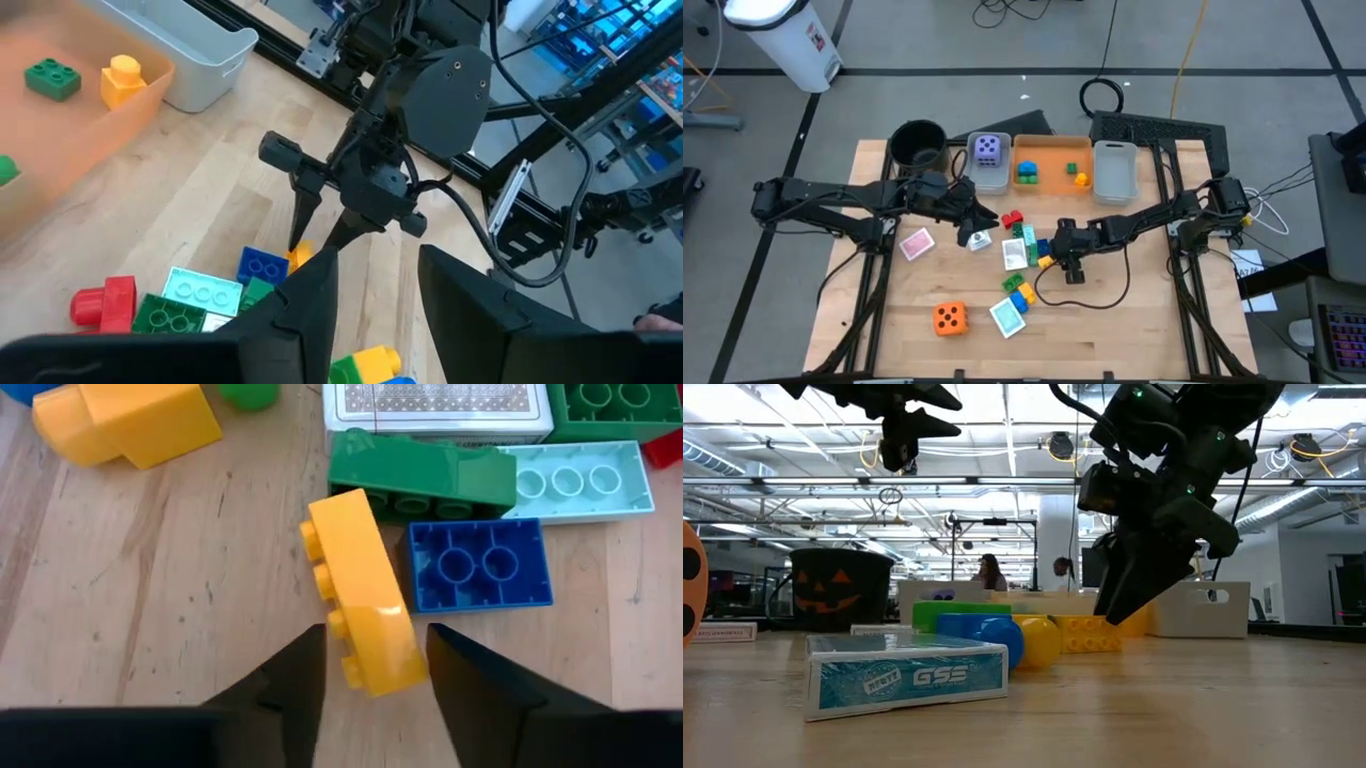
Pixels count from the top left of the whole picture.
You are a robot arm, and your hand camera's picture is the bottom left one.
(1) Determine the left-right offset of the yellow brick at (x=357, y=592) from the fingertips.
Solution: 0.6 cm to the left
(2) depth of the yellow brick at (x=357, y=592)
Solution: 10.5 cm
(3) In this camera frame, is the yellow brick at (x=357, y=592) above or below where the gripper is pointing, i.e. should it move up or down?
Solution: Up
